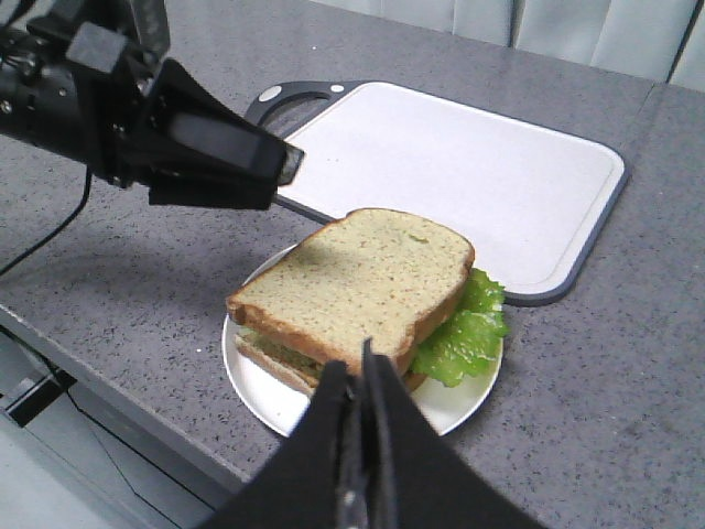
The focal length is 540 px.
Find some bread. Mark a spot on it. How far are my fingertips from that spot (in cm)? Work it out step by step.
Where the fingertips would meet: at (363, 400), depth ≈ 11.7 cm
Bread: at (380, 274), depth ≈ 33.5 cm
Forward = object depth − fingertip depth = 33.5 − 11.7 = 21.8 cm
Right of the fingertips ≈ 1.6 cm
Down from the fingertips ≈ -1.8 cm
Distance = √(forward² + right² + down²) = √(21.8² + 1.6² + (-1.8)²) = 21.9 cm
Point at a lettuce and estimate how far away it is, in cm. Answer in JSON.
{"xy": [464, 347], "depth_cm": 32.7}
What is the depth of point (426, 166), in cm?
52.1
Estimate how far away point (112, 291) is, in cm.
41.4
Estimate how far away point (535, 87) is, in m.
0.651
